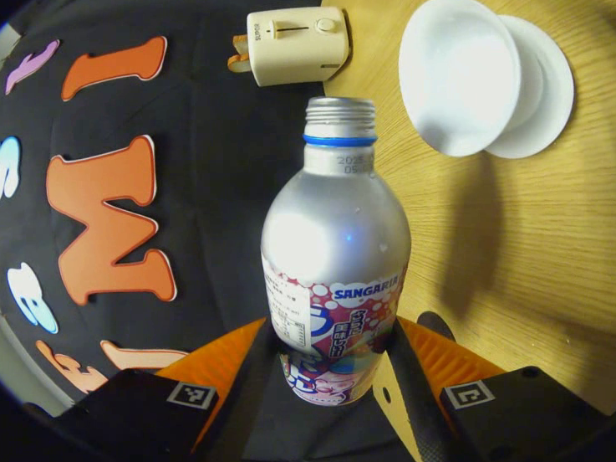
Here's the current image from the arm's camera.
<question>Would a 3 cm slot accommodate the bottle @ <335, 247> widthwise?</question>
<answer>No.</answer>
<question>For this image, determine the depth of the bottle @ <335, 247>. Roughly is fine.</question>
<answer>0.08 m.</answer>
